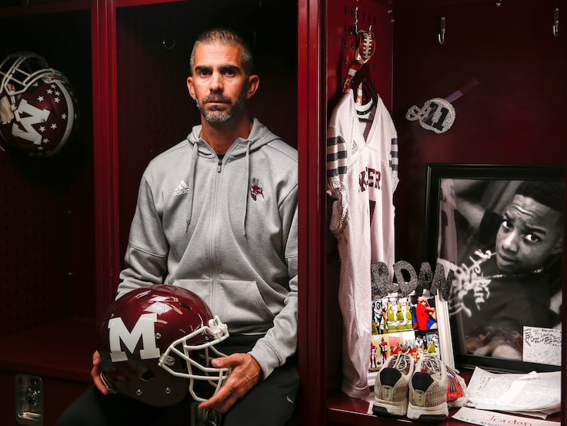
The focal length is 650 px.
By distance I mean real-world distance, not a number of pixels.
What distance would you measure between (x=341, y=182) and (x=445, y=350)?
66 centimetres

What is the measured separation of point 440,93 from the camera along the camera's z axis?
2258 mm

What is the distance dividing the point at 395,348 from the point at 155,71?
48.8 inches

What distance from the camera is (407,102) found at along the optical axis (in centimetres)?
230

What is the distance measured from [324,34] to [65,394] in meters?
1.47

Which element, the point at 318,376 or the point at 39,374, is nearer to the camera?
the point at 318,376

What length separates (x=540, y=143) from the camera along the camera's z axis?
2.13m

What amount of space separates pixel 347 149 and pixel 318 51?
0.96ft

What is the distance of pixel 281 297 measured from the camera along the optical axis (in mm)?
2063

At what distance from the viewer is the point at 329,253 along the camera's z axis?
194cm

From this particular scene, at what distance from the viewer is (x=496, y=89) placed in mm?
2177

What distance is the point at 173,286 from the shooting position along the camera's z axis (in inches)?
75.1

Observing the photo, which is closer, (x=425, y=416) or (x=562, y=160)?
(x=425, y=416)

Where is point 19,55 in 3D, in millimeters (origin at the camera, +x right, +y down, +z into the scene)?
(-1004, -597, 2476)

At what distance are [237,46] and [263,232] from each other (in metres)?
0.60

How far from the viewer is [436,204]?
2.25 metres

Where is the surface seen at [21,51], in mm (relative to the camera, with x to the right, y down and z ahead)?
(-1032, -632, 2559)

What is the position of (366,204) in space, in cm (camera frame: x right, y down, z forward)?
(25, -3, 198)

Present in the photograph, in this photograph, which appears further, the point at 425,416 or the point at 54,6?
the point at 54,6

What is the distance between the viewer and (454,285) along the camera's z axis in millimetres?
2243

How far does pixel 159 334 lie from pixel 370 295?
2.12 feet
